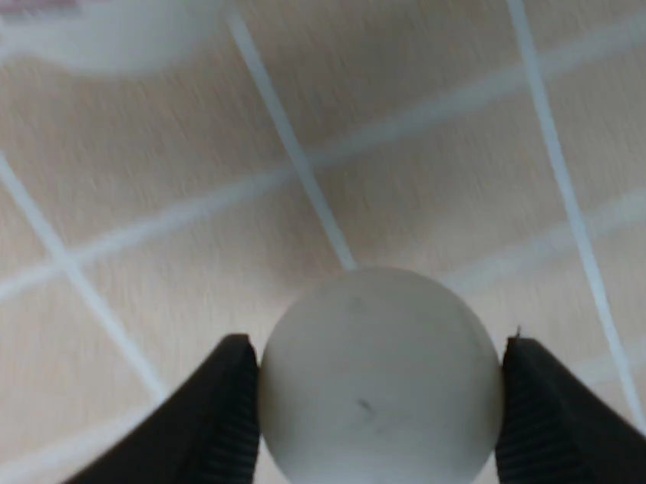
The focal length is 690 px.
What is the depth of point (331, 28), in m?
0.122
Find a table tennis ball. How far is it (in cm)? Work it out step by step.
Location: (380, 373)
Endpoints: (260, 376), (501, 376)
Size in the image = 501 − 260 = 241 px
Actual size ≈ 3.6 cm
Depth = focal length × actual size ÷ size in the image = 690 × 3.6 ÷ 241 = 10.3 cm
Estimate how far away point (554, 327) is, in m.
0.155
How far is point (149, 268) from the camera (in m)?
0.133
